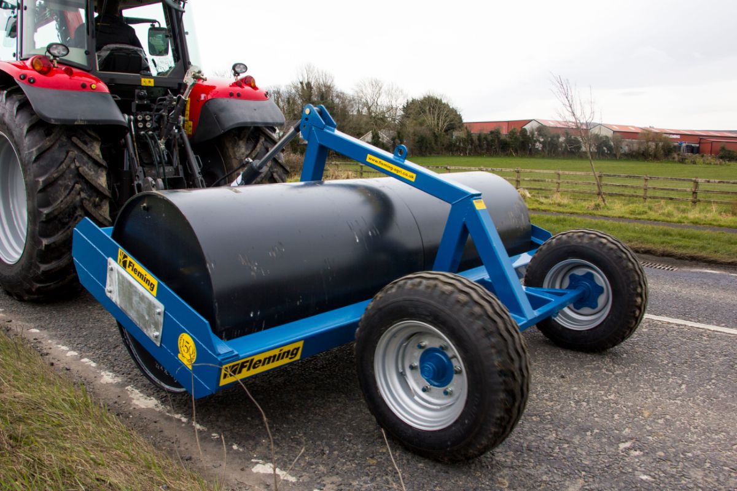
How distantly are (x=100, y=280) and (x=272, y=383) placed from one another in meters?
1.08

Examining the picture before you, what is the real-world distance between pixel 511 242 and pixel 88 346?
3002 millimetres

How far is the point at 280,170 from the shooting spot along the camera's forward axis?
5.72 m

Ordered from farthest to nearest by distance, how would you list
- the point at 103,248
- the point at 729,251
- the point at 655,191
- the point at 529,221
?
the point at 655,191 → the point at 729,251 → the point at 529,221 → the point at 103,248

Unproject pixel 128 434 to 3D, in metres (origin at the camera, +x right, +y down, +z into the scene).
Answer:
(-1.04, 0.82, 2.63)

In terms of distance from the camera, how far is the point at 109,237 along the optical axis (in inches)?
124

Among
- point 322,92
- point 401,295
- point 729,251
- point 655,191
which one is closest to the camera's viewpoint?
point 401,295

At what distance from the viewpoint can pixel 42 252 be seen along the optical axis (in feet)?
14.4

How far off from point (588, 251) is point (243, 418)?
7.50 ft

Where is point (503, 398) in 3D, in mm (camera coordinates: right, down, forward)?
(529, 596, 2379)

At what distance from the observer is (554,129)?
50438 mm

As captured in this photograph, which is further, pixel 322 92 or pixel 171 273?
pixel 322 92

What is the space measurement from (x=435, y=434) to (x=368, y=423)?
0.52 meters

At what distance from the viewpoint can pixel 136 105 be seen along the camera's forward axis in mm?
5422

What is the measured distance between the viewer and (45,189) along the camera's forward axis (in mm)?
4324

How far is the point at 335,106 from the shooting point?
1271 inches

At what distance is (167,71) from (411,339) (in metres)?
4.40

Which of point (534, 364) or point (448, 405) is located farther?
point (534, 364)

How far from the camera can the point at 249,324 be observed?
2920 millimetres

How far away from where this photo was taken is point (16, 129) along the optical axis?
4504 millimetres

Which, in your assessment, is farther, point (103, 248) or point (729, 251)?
point (729, 251)

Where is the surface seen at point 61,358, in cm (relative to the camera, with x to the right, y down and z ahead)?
(-190, 70, 377)

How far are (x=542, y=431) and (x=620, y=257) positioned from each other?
132cm
